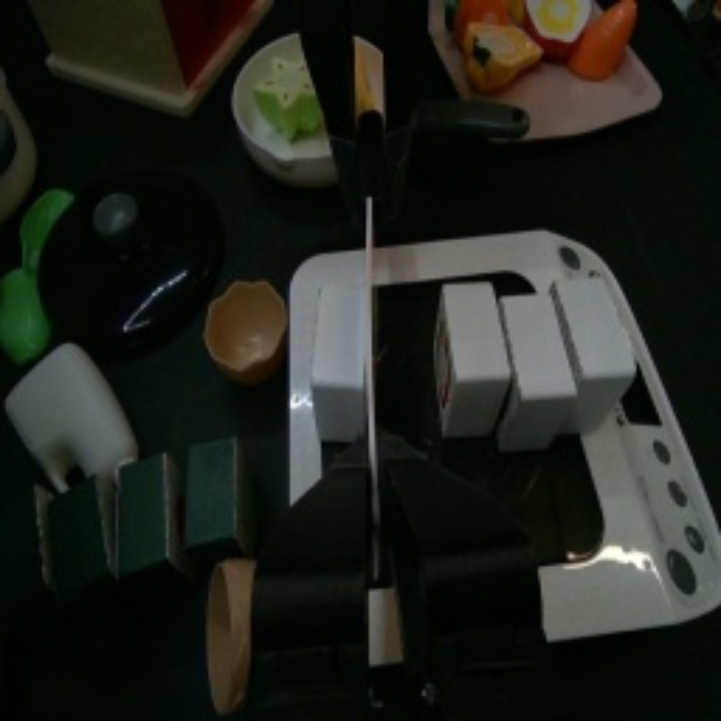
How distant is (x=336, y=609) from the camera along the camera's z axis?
7.0 centimetres

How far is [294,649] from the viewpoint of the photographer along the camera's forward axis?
69 mm

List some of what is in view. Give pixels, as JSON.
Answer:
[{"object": "knife", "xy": [367, 325]}, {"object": "white cutting board", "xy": [626, 505]}, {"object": "sushi roll", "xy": [516, 364]}]

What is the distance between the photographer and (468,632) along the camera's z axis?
2.80 inches
